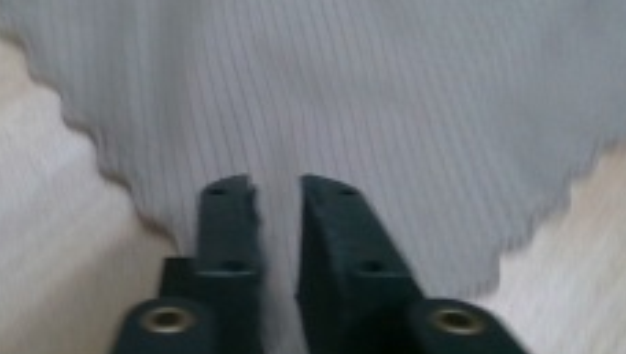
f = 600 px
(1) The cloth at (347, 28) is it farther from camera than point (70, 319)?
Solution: Yep
